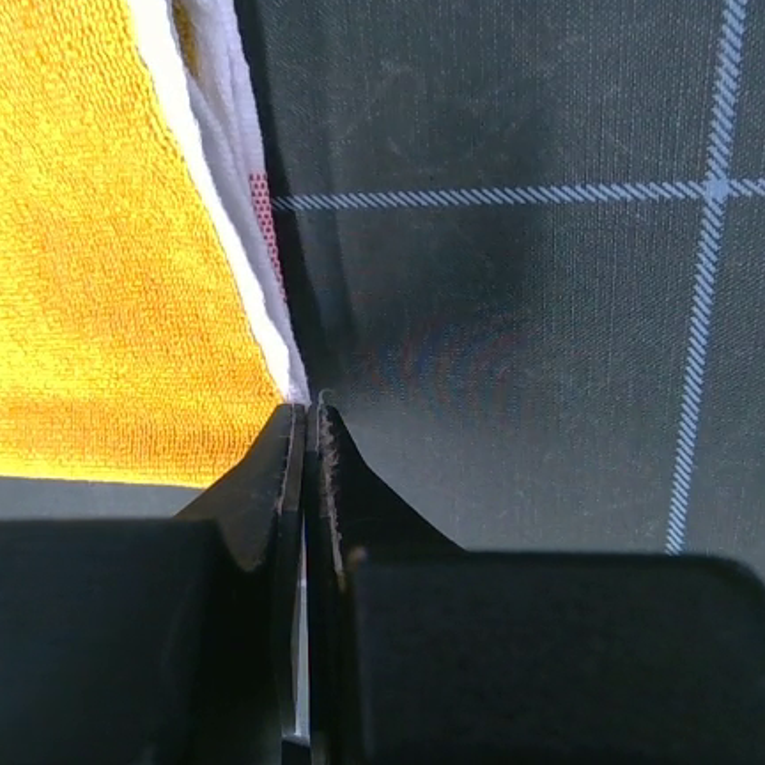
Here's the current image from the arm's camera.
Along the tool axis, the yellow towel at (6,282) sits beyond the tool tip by 3.6 cm.
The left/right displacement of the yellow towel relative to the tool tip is 7.2 cm left.
